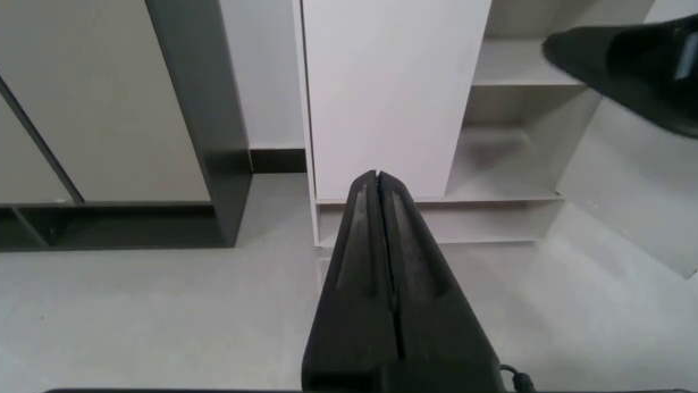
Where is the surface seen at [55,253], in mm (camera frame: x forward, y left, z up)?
(856, 689, -134)

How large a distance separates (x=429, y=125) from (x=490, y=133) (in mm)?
344

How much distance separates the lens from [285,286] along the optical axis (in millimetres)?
799

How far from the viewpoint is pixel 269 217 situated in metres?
0.947

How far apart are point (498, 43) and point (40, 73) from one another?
2.762 ft

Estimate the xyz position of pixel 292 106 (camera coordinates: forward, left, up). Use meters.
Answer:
(0.948, 0.145, 0.230)

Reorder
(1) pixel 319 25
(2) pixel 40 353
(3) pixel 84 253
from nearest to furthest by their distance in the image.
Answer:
1. (1) pixel 319 25
2. (2) pixel 40 353
3. (3) pixel 84 253

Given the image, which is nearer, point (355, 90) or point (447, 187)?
point (355, 90)

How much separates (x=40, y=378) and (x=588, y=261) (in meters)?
1.142

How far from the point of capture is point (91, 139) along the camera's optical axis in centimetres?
66.1

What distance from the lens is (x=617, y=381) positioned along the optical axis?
0.674 meters

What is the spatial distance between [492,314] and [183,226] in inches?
28.68

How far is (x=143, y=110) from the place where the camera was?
2.067 feet

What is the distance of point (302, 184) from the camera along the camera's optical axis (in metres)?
1.036

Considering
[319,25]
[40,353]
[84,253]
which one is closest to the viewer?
[319,25]

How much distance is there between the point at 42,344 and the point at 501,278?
0.940 metres

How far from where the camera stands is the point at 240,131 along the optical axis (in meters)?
0.951

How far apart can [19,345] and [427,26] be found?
93.4 centimetres

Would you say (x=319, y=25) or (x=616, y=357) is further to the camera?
(x=616, y=357)

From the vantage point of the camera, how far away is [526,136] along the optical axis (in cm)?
92.4

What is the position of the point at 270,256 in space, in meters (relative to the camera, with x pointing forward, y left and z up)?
(0.860, 0.182, -0.138)

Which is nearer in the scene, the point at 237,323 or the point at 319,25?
the point at 319,25

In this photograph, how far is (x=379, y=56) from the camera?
0.584 metres
